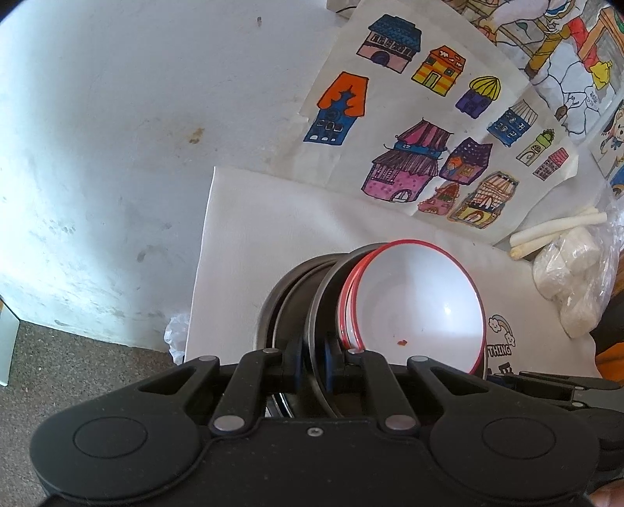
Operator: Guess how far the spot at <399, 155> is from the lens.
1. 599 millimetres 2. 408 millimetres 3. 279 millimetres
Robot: 3
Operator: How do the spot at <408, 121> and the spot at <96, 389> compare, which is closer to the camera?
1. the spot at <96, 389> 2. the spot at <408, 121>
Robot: 2
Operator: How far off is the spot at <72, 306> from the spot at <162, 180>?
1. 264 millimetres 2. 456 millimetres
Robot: 2
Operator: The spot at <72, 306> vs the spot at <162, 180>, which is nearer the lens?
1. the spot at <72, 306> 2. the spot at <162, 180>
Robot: 2
